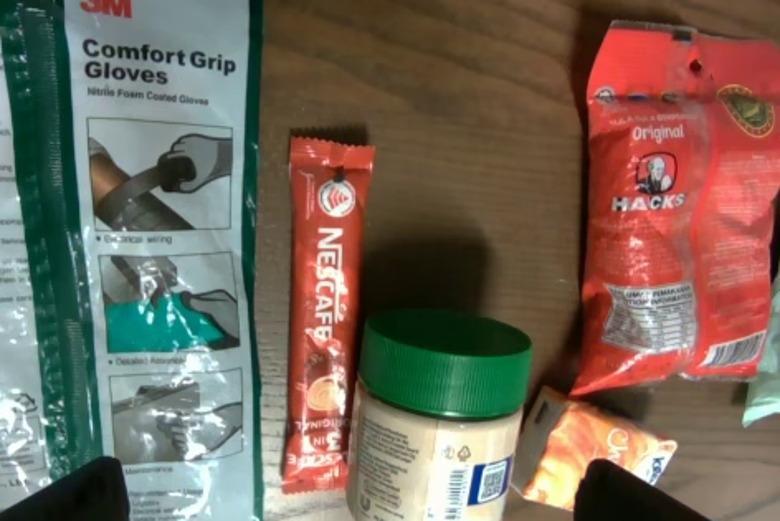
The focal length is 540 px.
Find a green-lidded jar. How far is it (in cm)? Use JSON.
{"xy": [445, 369], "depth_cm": 18.3}
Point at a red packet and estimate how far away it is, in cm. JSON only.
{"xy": [331, 167], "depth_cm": 21.0}
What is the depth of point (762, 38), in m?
0.250
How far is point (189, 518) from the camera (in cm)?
22.8
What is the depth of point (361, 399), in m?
0.207
